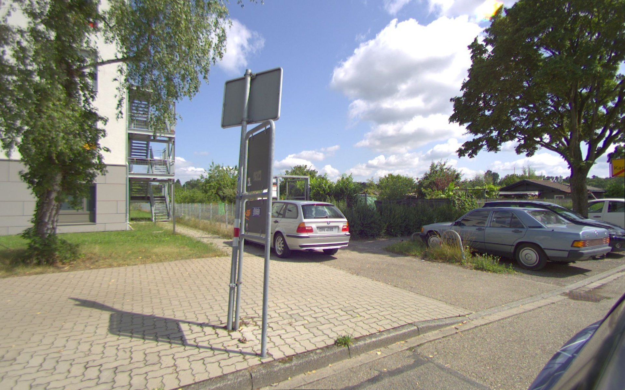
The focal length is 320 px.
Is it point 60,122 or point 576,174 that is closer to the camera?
point 60,122

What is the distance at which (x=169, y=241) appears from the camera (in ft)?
35.0

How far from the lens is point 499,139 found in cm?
1392

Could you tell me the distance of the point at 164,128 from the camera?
7.06 m

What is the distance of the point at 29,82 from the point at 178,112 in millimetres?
2531

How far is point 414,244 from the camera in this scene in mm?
9718

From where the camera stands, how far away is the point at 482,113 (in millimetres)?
12425

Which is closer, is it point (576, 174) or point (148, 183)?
point (576, 174)

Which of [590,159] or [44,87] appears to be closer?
[44,87]

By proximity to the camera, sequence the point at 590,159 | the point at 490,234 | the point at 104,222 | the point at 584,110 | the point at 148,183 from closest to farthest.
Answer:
the point at 490,234 → the point at 590,159 → the point at 584,110 → the point at 104,222 → the point at 148,183

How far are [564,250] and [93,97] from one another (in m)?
10.4

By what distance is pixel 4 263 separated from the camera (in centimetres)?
638

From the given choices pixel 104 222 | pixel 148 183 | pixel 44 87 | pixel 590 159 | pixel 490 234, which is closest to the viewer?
pixel 44 87

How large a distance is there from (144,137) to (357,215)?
1778cm

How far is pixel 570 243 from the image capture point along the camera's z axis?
6731 mm

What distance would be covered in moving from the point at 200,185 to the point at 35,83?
30326 mm

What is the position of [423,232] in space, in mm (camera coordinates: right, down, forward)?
(3598, 1235, 10070)

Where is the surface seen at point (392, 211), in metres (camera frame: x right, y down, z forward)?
(3.45, 0.79, 13.27)

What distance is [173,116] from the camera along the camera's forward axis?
7084mm

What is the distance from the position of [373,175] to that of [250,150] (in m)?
13.4

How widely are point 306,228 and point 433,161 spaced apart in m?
27.1

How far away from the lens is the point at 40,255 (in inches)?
254

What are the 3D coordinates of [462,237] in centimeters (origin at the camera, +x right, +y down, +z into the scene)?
(379, 110, 793)
